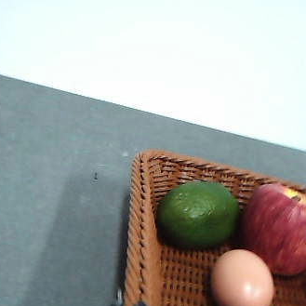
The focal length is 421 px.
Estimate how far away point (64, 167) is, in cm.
47.9
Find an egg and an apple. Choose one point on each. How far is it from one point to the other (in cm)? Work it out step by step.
Egg: pixel (243, 283), depth ≈ 29.2 cm
Apple: pixel (285, 228), depth ≈ 33.7 cm
Offset across the image ≈ 5.8 cm
Depth offset = 33.7 - 29.2 = 4.5 cm
Straight-line distance = sqrt(offset across the image^2 + depth offset^2) = sqrt(5.8^2 + 4.5^2) = 7.3 cm
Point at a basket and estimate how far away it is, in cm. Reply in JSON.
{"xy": [143, 244], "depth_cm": 26.7}
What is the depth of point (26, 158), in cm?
47.3
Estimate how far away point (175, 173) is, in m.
0.41
